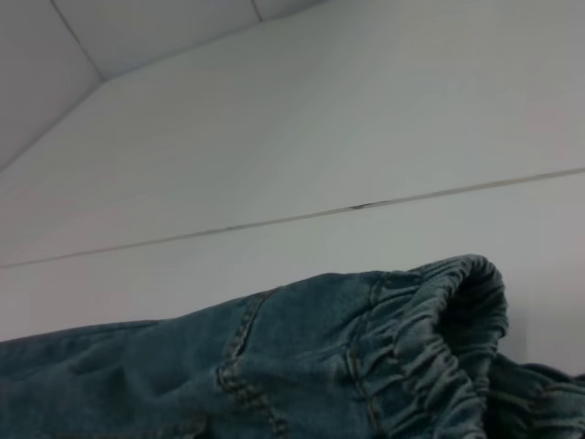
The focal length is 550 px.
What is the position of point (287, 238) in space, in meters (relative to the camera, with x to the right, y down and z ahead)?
(-0.008, 0.013, 0.397)

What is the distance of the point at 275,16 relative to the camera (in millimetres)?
920

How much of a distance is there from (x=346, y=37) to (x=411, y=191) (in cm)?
38.1

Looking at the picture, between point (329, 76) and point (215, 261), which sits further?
point (329, 76)

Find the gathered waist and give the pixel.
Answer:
[439,358]

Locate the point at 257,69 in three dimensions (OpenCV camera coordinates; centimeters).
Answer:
(-5.6, -20.6, 75.5)

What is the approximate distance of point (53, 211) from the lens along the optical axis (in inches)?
26.11

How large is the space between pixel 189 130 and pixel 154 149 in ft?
0.160

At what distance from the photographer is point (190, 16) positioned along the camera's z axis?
96.5 centimetres

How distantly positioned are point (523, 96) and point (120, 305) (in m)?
0.338

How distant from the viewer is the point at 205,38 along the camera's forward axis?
98.5 cm

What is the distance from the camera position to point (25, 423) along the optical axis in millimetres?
325

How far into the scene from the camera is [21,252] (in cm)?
60.2

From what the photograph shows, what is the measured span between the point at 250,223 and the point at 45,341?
0.172 metres

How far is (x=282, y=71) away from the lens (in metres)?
0.698

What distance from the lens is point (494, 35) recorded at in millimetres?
513

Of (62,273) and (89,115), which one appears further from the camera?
(89,115)

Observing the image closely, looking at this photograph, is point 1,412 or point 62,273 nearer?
point 1,412
